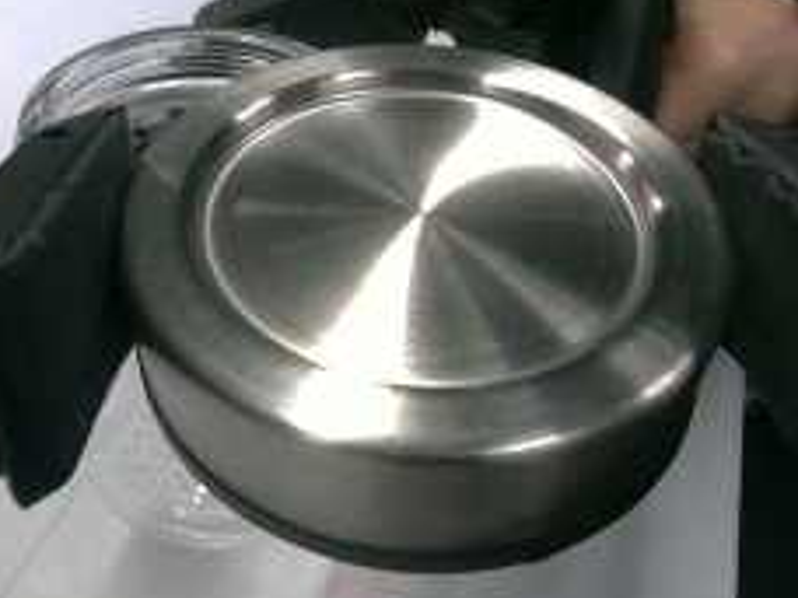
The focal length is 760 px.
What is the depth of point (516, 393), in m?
0.080
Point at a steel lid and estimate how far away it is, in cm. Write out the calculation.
Pixel: (421, 292)
Edge pixels: (138, 307), (726, 307)
Apparent size = 726 − 138 = 588 px
True size ≈ 6.8 cm
Distance from the camera = focal length × true size / apparent size = 760 × 6.8 / 588 = 8.8 cm
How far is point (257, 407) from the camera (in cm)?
7.9
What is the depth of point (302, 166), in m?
0.106
